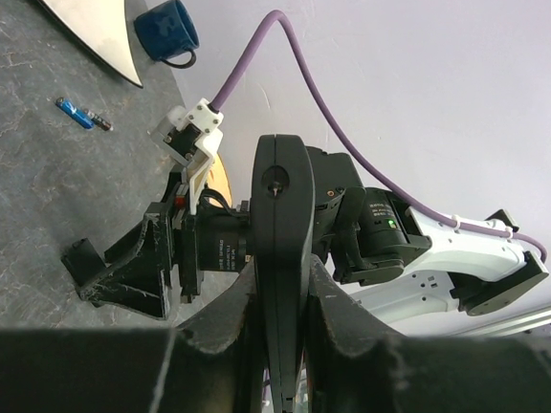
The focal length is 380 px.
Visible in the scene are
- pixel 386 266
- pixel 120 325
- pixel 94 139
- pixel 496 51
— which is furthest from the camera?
pixel 496 51

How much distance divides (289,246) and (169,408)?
44mm

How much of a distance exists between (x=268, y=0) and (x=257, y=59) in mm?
123

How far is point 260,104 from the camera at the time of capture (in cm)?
82.6

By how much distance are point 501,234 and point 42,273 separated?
0.457m

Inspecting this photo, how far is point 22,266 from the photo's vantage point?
0.283 m

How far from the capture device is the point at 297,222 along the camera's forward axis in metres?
0.079

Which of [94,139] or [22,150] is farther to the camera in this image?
[94,139]

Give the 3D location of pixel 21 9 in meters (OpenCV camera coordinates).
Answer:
(-0.258, -0.201, 0.393)

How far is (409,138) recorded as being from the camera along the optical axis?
0.804 m

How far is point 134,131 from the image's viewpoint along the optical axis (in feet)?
1.763

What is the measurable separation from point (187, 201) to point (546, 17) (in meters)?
0.857

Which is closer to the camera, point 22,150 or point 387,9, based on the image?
point 22,150

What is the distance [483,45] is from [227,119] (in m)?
0.562

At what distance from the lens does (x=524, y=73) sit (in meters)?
0.761

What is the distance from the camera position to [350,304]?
95 millimetres

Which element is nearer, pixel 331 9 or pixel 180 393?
pixel 180 393

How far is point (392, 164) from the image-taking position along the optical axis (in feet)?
2.674

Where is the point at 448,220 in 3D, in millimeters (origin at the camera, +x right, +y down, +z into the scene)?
(176, 14, 374)

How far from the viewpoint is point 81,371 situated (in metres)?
0.032

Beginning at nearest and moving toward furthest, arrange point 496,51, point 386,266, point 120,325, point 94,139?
point 386,266, point 120,325, point 94,139, point 496,51

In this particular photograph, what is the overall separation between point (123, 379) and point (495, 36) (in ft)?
3.082

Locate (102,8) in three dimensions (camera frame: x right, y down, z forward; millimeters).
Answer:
(-243, -279, 539)
